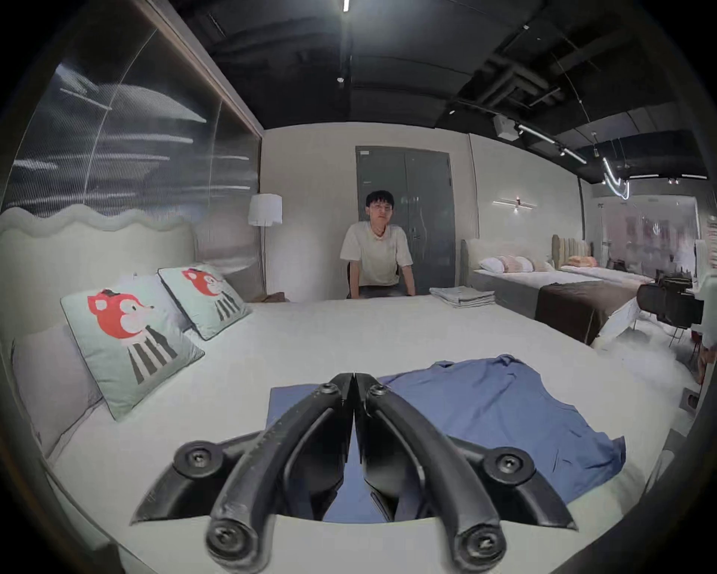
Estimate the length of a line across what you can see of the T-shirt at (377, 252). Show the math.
Real size ≈ 49.2 cm
Edge pixels: (340, 253), (409, 252)
Size in the image = √((409 - 340)² + (253 - 252)²) = 69 px
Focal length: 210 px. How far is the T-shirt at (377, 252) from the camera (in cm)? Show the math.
Distance = focal length × real size / size in the image = 210 × 49.2 / 69 = 149.7 cm
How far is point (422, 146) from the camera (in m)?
2.63
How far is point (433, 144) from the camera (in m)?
2.64
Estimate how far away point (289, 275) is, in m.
2.74
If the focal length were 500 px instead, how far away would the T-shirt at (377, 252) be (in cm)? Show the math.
Distance = focal length × real size / size in the image = 500 × 49.2 / 69 = 356.5 cm
